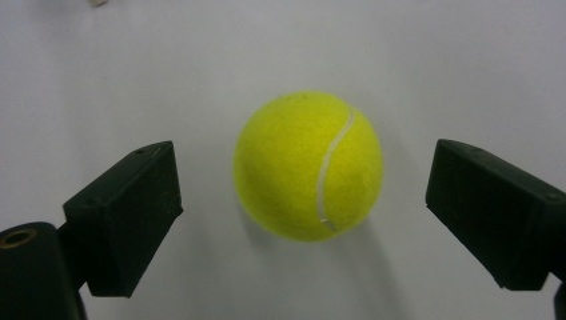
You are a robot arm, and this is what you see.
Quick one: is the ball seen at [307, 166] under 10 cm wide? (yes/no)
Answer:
yes
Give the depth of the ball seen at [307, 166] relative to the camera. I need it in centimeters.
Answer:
10.2
